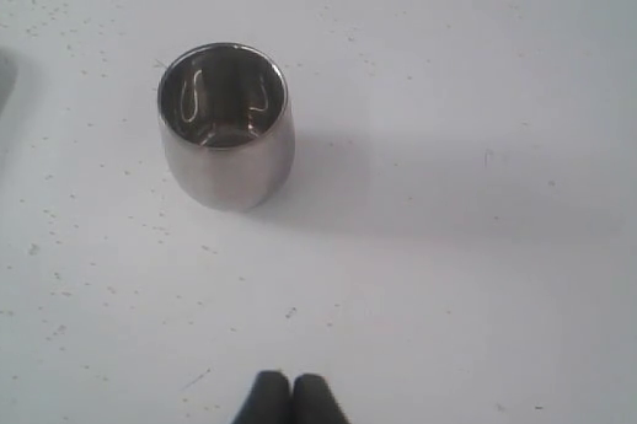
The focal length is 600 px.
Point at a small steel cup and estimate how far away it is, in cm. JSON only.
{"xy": [225, 116], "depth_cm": 36.1}
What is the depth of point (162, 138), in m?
0.32
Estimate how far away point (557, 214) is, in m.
0.37
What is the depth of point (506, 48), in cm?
41.8
